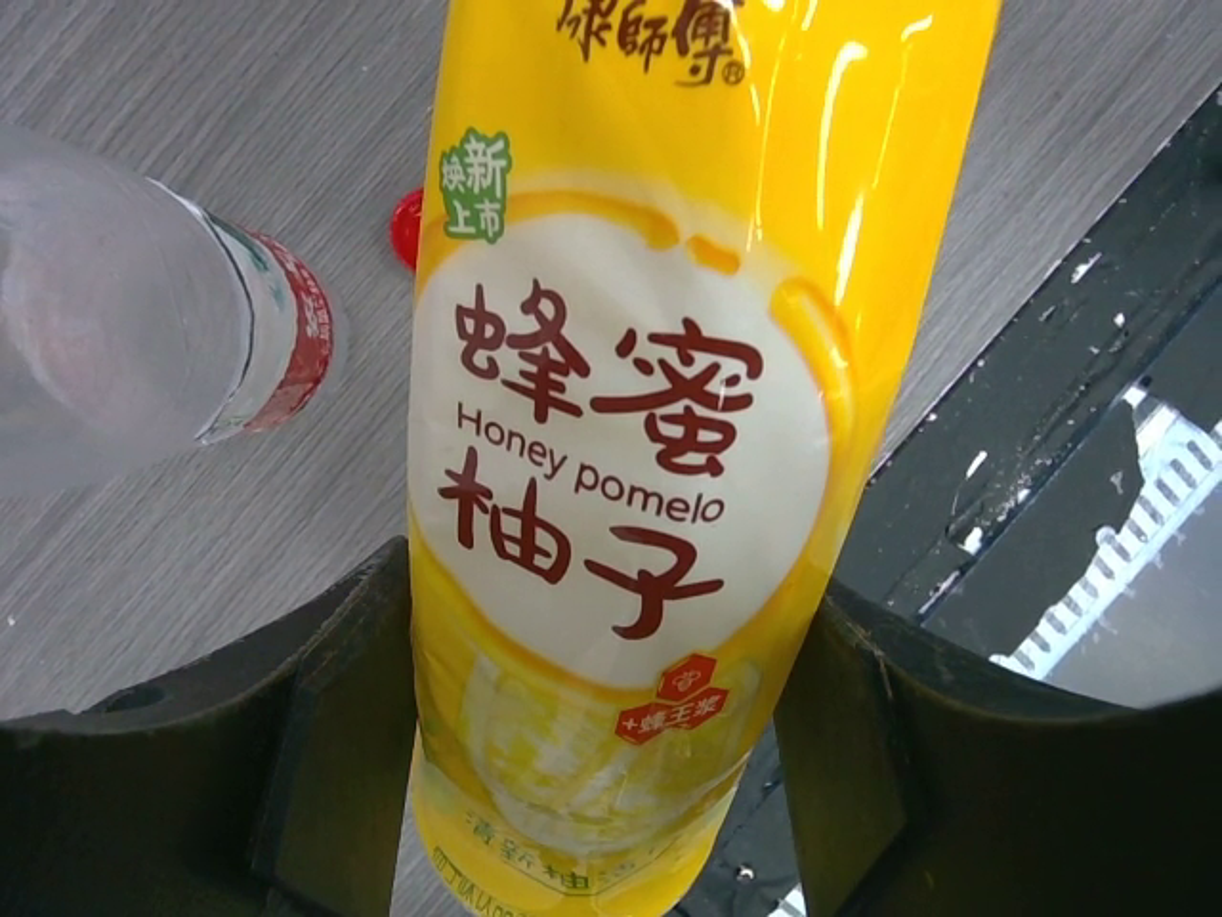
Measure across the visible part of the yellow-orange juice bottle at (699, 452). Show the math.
Actual size ≈ 5.4 cm
Edge pixels: (412, 418), (865, 472)
Size in the image = sqrt((865 - 412)^2 + (472 - 418)^2) = 456 px
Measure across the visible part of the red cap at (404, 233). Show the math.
Actual size ≈ 2.3 cm
Edge pixels: (402, 259), (408, 195)
Size in the image = sqrt((408 - 402)^2 + (259 - 195)^2) = 64 px
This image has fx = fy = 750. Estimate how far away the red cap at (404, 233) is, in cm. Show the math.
Distance from the camera = focal length * actual size / size in the image = 750 * 2.3 / 64 = 27.0 cm
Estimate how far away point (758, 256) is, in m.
0.069
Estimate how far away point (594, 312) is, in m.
0.074
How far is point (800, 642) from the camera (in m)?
0.109
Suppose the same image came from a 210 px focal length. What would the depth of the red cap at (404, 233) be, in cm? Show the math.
Distance from the camera = focal length * actual size / size in the image = 210 * 2.3 / 64 = 7.5 cm
